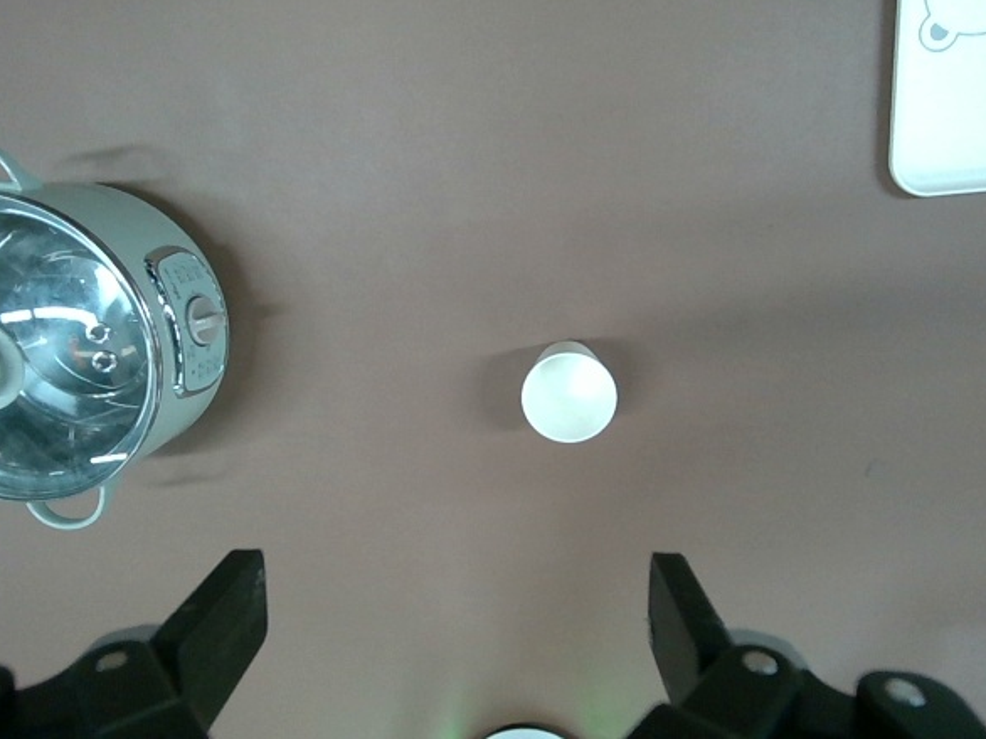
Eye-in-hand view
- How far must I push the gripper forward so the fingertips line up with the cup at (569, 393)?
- The forward distance from the fingertips along the gripper's pointing direction to the cup at (569, 393) is 35.5 cm.
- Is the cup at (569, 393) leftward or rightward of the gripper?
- With the gripper as reference, the cup at (569, 393) sits to the right.
